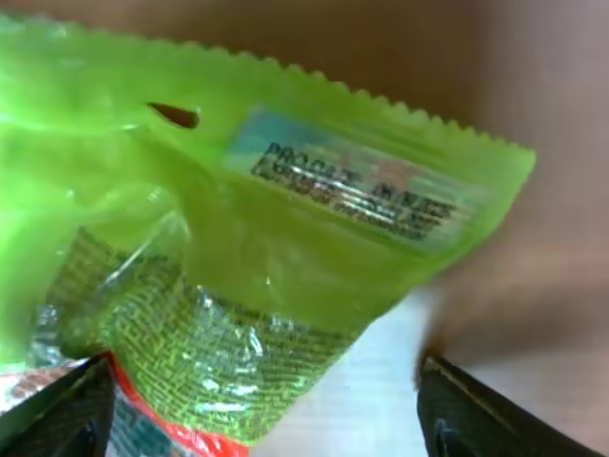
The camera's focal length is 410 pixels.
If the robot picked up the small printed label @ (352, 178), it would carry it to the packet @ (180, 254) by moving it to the left in the frame.
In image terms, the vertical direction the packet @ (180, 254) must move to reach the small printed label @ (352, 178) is up.
